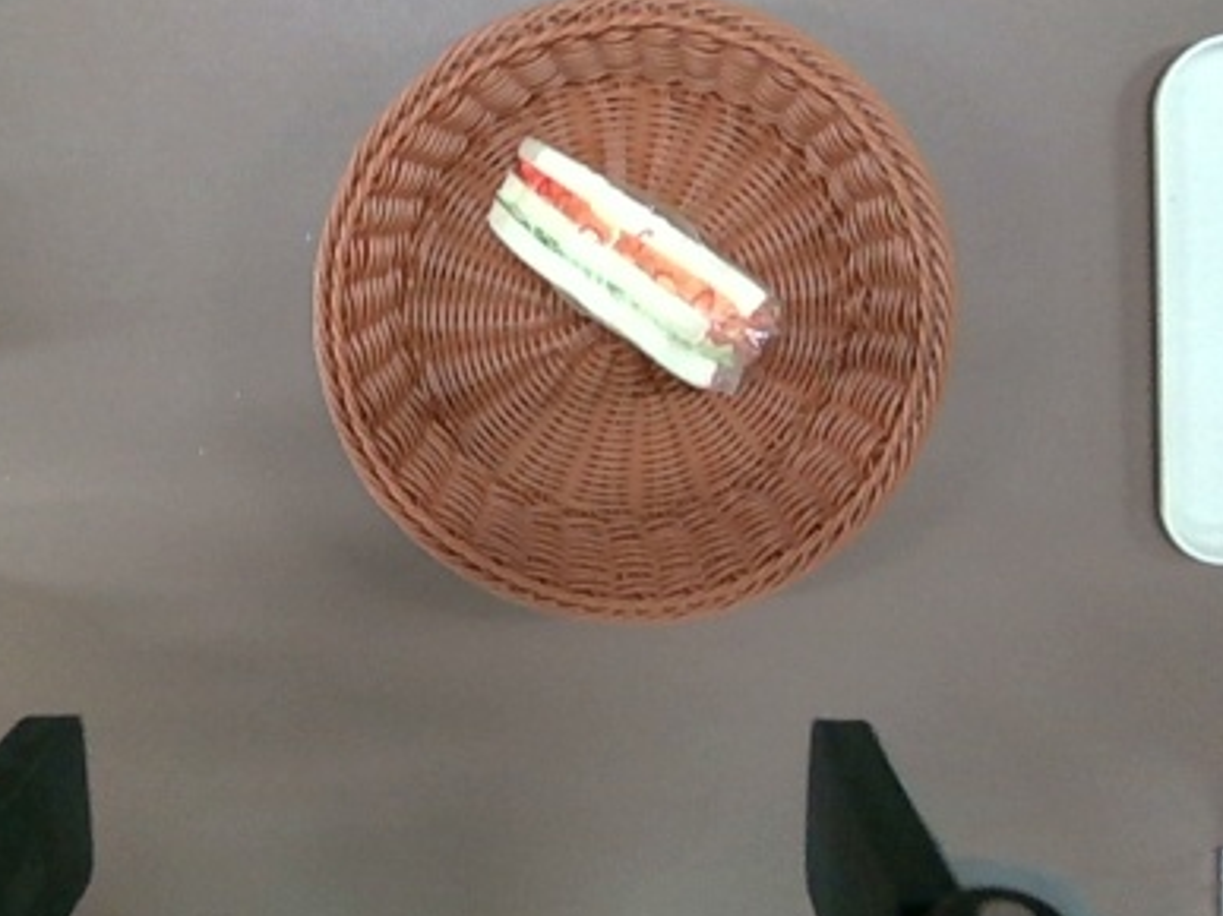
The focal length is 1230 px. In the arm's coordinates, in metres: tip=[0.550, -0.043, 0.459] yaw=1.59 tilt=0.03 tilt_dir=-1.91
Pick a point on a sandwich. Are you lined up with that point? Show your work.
Sandwich: pixel (630, 270)
Where the gripper would land: (545, 311)
Offset right in the image ≈ 0.038 m
Offset up in the image ≈ 0.028 m
Image right, in the arm's axes = (cos(yaw), sin(yaw)) = (cos(1.59), sin(1.59)) = (-0.019, 1.000)
Image up, in the arm's axes = (-sin(yaw), cos(yaw)) = (-1.000, -0.019)
Move = offset right * image right + offset up * image up = 0.038 * (-0.019, 1.000) + 0.028 * (-1.000, -0.019) = (-0.029, 0.037) m
Target = tip + move = (0.550, -0.043) + (-0.029, 0.037) = (0.521, -0.006) m
Length of the move = sqrt((-0.029)^2 + 0.037^2) = 0.047 m
Lined up (within 0.02 m)? 0.047 >= 0.02, so no
